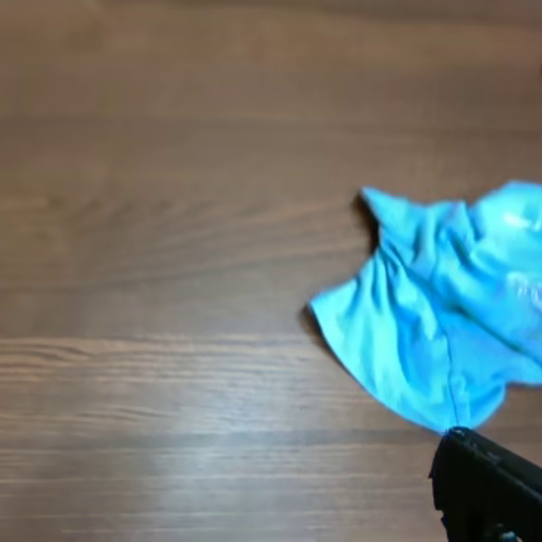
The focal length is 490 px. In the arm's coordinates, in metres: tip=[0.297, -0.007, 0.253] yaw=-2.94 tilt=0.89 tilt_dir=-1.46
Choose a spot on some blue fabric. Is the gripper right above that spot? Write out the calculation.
Blue fabric: pixel (515, 288)
Spot straight below the gripper: (162, 481)
Gap right in the image ≈ 0.274 m
Gap up in the image ≈ 0.143 m
Image right, in the arm's axes = (cos(yaw), sin(yaw)) = (cos(-2.94), sin(-2.94)) = (-0.980, -0.200)
Image up, in the arm's axes = (-sin(yaw), cos(yaw)) = (0.200, -0.980)
Move = gap right × image right + gap up × image up = 0.274 × (-0.980, -0.200) + 0.143 × (0.200, -0.980) = (-0.240, -0.195) m
New position = tip + move = (0.297, -0.007) + (-0.240, -0.195) = (0.057, -0.202) m
Length of the move = √((-0.240)² + (-0.195)²) = 0.309 m
Lined up (within 0.02 m)? 0.309 ≥ 0.02, so no
